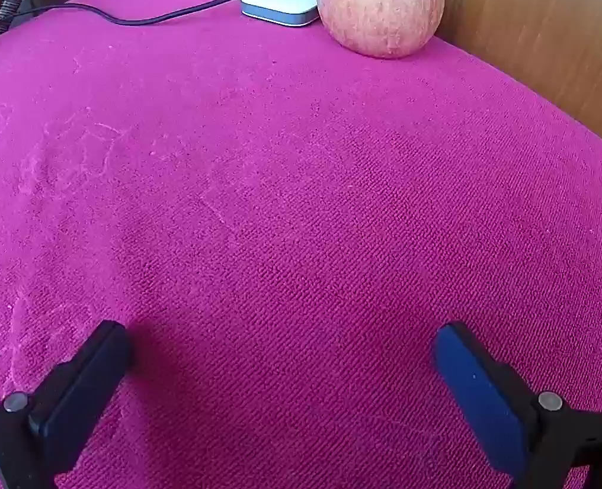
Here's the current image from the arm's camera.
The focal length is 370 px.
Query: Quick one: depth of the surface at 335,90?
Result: 18.5 cm
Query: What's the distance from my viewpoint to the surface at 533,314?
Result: 12.0 cm
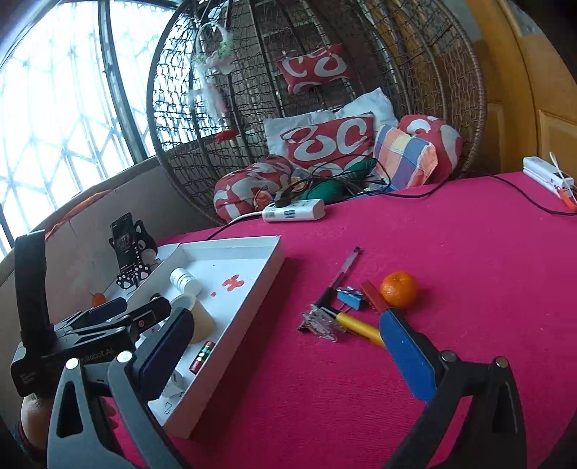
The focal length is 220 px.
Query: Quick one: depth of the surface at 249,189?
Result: 57.2 cm
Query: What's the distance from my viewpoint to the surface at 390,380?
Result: 14.4 cm
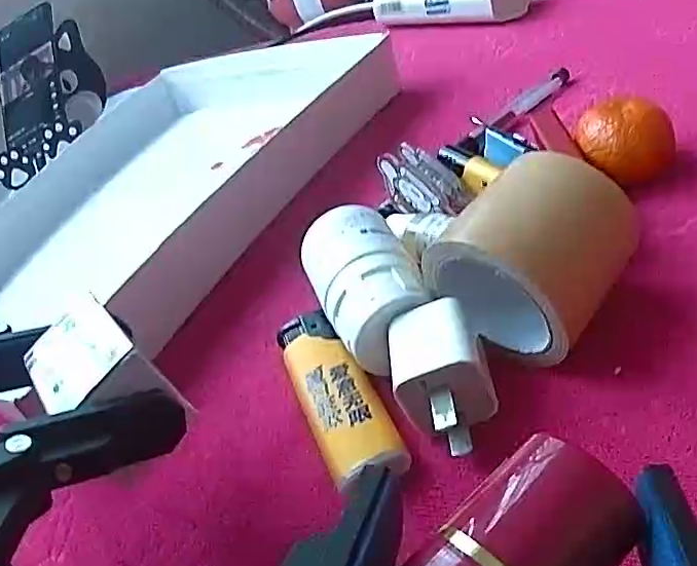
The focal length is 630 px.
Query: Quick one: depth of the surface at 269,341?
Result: 25.2 cm
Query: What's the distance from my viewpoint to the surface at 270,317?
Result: 26.4 cm
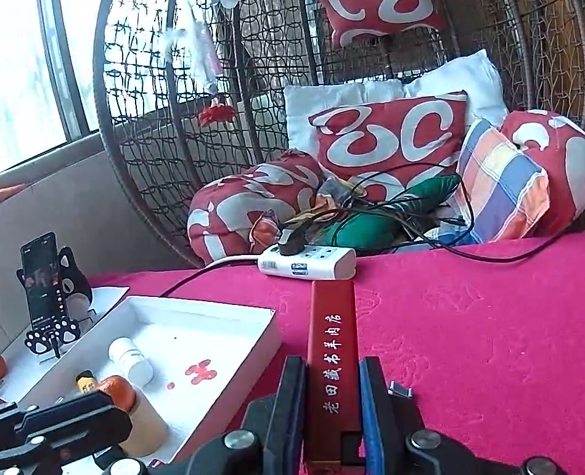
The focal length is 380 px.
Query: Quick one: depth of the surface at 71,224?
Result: 70.9 cm
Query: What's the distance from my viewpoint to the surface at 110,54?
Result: 63.2 cm
